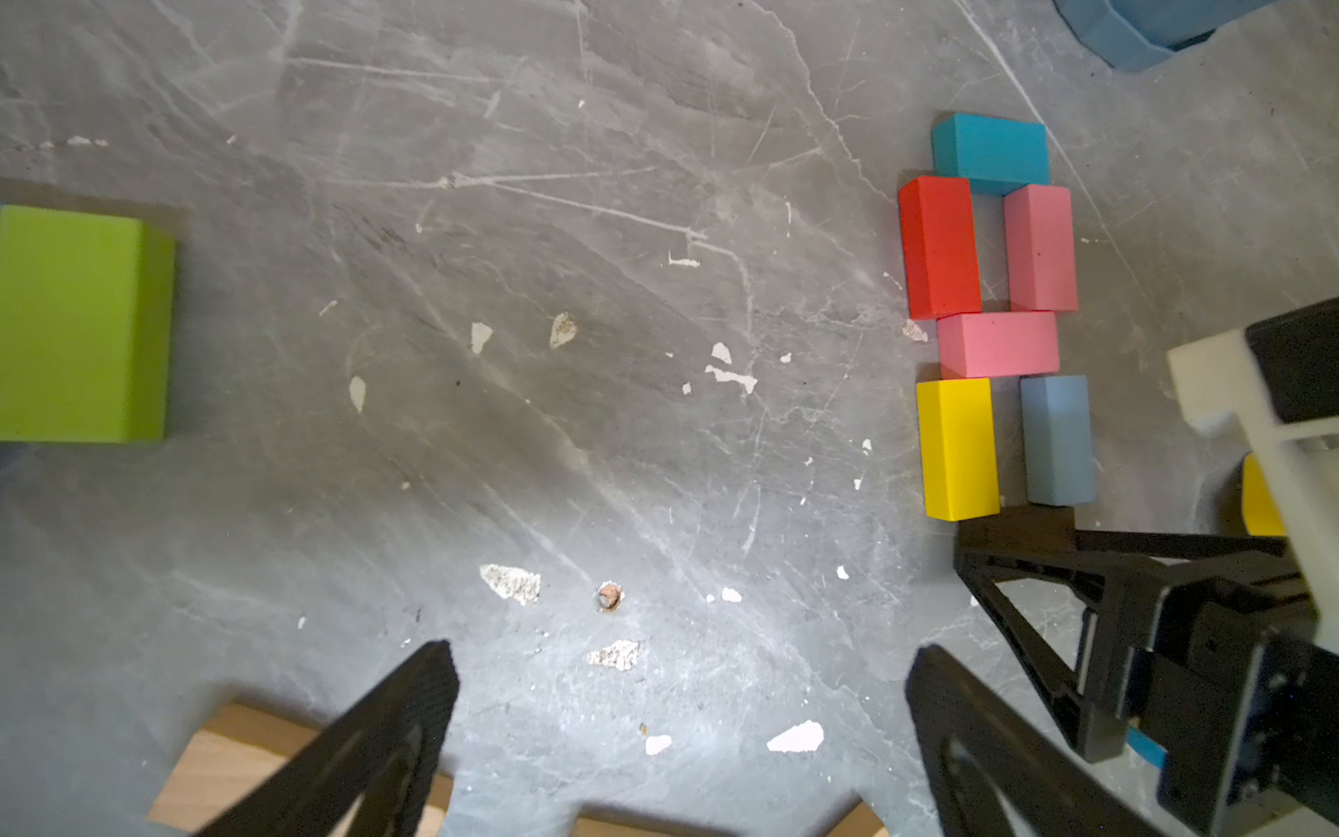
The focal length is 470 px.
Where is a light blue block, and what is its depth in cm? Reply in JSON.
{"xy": [987, 149], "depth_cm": 23.0}
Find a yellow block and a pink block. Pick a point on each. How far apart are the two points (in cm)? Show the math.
Yellow block: at (955, 411), depth ≈ 21.7 cm
Pink block: at (1039, 213), depth ≈ 23.8 cm
Difference in the image plane ≈ 10.9 cm
Depth difference = 23.8 − 21.7 = 2.1 cm
Distance = √(difference in the image plane² + depth difference²) = √(10.9² + 2.1²) = 11.1 cm
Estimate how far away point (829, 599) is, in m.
0.210
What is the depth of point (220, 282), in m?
0.151
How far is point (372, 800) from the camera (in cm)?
8.2
